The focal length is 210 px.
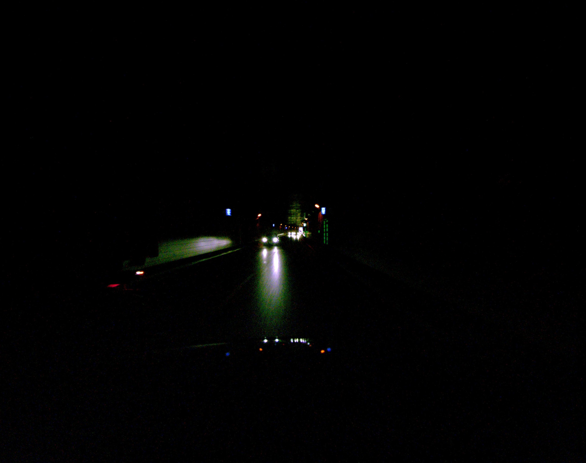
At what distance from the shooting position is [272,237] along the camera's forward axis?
2440 centimetres

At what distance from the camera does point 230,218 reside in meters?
19.5

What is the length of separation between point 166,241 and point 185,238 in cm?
171

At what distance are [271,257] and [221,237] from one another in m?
5.75

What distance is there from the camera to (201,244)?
13.4m

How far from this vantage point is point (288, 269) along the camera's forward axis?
903 cm

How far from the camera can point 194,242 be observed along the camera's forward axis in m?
12.4

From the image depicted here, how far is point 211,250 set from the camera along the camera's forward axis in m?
15.1

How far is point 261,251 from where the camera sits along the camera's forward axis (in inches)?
708

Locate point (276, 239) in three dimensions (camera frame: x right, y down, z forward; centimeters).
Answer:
(-212, 69, 2440)

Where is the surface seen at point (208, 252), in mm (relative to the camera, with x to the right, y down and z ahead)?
(-6018, 1286, 14448)

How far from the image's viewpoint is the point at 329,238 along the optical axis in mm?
17408

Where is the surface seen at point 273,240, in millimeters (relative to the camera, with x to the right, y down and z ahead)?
(-2431, 741, 24064)

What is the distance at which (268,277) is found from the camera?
754 cm

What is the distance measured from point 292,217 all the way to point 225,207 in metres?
28.3
